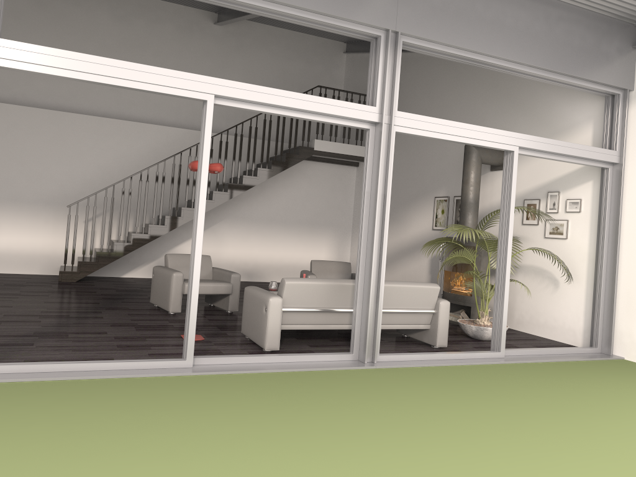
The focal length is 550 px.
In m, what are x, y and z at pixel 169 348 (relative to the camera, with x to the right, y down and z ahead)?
(-1.37, 1.21, 5.09)

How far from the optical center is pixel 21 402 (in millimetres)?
3374

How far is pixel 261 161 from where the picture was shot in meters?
10.6

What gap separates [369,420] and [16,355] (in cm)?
291

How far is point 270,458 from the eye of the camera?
284cm

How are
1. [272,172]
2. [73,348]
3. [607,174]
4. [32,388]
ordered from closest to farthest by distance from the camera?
[32,388], [73,348], [607,174], [272,172]

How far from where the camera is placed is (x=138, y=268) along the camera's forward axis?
35.0 ft

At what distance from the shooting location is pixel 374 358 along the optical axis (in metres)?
5.02

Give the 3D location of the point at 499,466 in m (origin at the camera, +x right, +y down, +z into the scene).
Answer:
(0.98, 1.34, 2.96)

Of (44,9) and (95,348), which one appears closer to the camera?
(95,348)

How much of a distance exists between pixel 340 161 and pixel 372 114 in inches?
286

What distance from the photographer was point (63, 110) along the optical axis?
36.2 ft

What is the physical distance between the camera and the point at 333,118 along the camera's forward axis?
4.96 meters

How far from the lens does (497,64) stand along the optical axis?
5618 millimetres

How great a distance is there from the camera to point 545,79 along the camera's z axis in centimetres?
604

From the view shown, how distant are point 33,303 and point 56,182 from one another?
379 cm

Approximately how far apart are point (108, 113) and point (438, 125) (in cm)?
825

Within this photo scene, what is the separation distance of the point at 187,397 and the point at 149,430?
2.08ft

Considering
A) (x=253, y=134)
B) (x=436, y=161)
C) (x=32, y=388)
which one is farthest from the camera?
(x=253, y=134)

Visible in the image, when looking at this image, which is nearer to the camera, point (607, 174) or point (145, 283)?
point (607, 174)

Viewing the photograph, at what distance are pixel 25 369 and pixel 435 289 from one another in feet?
12.8

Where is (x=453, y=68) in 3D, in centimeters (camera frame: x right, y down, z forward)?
(234, -257, 953)

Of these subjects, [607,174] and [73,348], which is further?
[607,174]
